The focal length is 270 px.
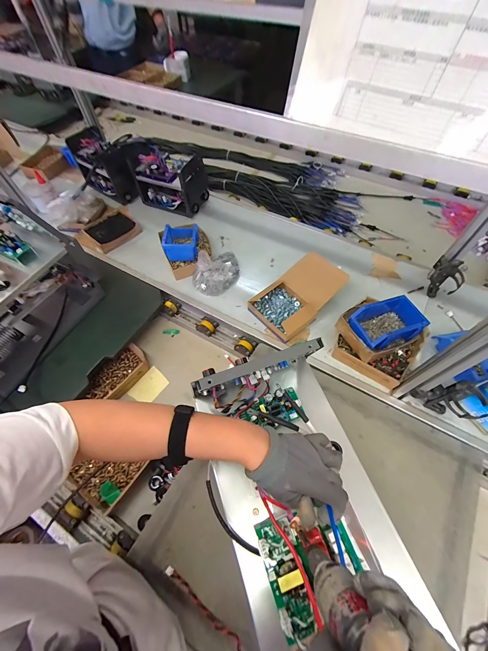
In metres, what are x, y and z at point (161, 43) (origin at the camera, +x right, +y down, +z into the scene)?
(-0.530, -1.808, 1.731)

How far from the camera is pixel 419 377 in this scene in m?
0.595

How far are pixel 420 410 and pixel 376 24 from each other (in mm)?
740

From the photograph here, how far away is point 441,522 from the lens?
1.833ft

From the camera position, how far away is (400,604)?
0.624ft

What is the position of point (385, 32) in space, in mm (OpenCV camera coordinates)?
(136, -281, 259)

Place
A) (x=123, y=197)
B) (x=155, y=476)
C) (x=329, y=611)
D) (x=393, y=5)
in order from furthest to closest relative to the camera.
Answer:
1. (x=123, y=197)
2. (x=155, y=476)
3. (x=393, y=5)
4. (x=329, y=611)

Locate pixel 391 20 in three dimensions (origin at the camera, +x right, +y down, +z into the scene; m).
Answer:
(0.138, -0.286, 0.253)

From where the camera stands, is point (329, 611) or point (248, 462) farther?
point (248, 462)

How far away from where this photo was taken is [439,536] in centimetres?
54.8

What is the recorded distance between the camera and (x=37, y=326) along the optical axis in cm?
84.1

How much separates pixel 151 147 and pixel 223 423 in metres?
1.043

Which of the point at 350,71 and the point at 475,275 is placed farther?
the point at 475,275

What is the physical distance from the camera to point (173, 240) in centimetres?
93.2

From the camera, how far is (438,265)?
0.813 metres

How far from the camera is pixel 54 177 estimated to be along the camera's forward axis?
1187 millimetres

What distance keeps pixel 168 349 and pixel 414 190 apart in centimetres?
134.6

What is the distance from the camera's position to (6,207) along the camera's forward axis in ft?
1.980

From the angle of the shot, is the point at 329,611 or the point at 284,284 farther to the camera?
the point at 284,284

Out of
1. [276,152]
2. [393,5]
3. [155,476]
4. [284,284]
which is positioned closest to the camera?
[393,5]

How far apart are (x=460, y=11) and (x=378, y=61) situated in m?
0.064

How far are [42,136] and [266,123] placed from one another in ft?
4.799

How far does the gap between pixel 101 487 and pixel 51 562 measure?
0.386 meters
